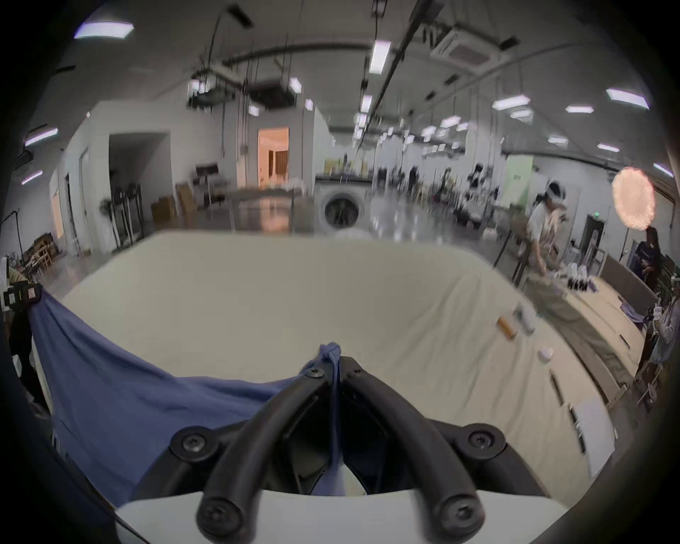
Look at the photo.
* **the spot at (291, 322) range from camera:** 0.447 metres
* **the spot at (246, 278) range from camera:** 0.597 metres
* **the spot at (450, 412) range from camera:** 0.254 metres
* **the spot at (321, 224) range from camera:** 2.084 metres
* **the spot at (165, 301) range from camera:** 0.449 metres
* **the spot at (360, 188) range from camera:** 1.885 metres
